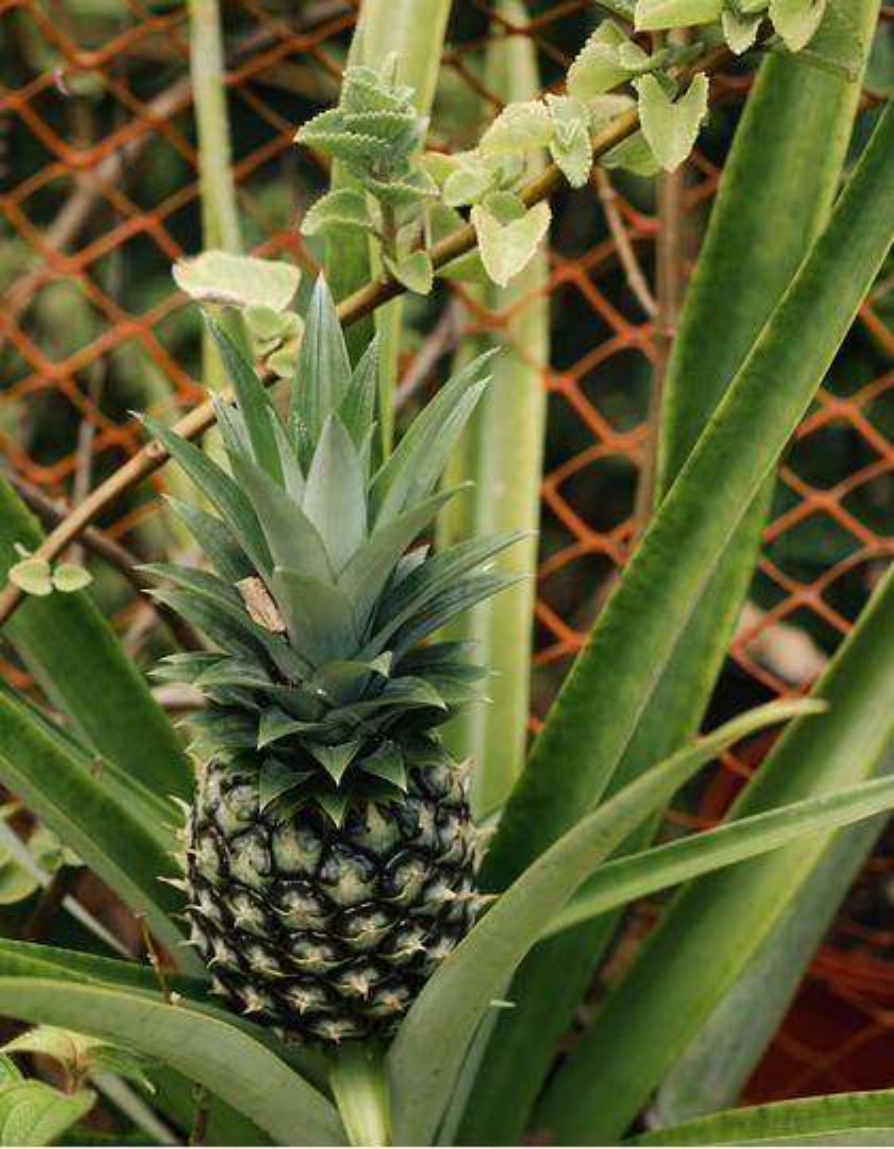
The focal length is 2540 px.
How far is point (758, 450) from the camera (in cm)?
95.0
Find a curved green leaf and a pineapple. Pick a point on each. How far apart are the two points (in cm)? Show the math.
Curved green leaf: pixel (524, 928), depth: about 85.3 cm
Pineapple: pixel (326, 696), depth: about 89.7 cm
Gap in the image plane: about 10.2 cm
Depth gap = 89.7 - 85.3 = 4.4 cm
Distance = sqrt(gap in the image plane^2 + depth gap^2) = sqrt(10.2^2 + 4.4^2) = 11.1 cm
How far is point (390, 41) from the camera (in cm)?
109.1
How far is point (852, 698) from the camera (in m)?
1.06
